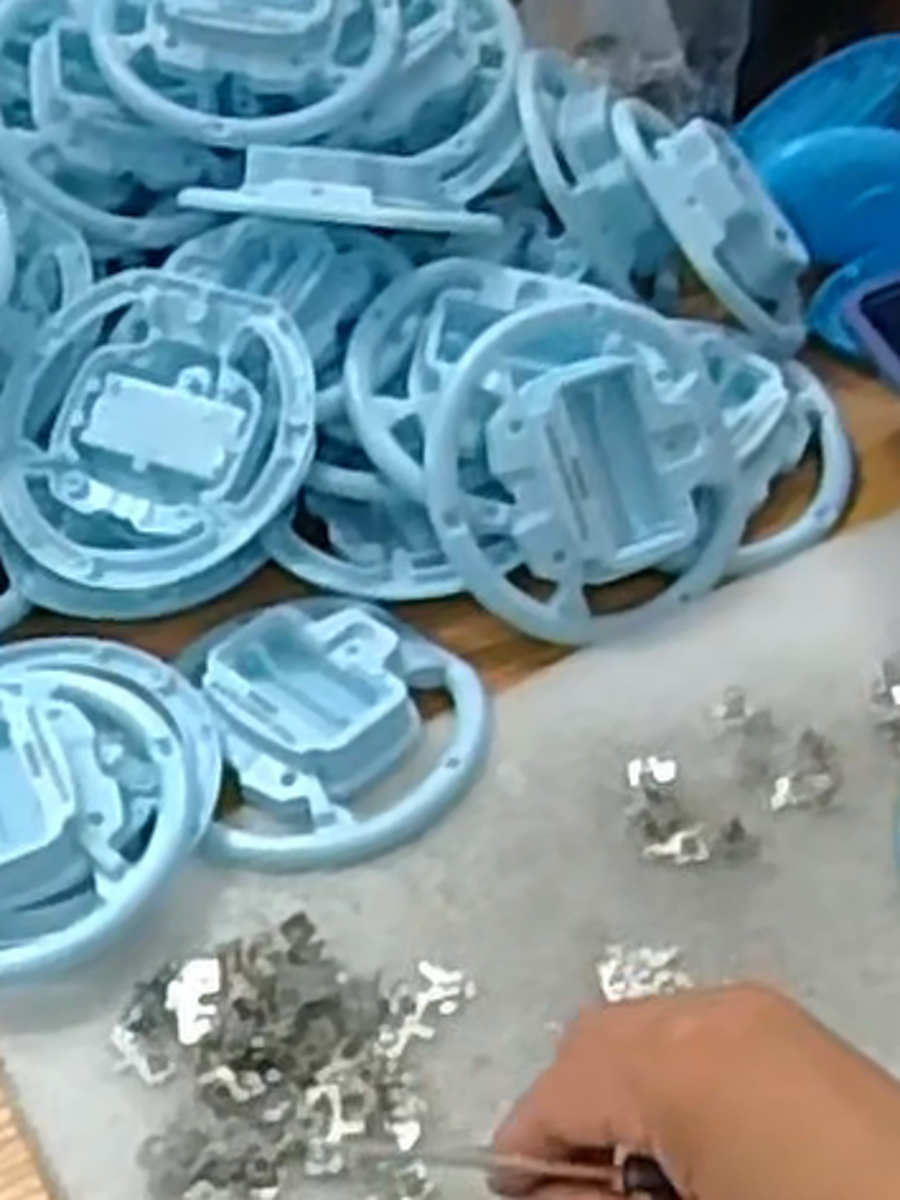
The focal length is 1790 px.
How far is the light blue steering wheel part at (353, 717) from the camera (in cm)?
51.6
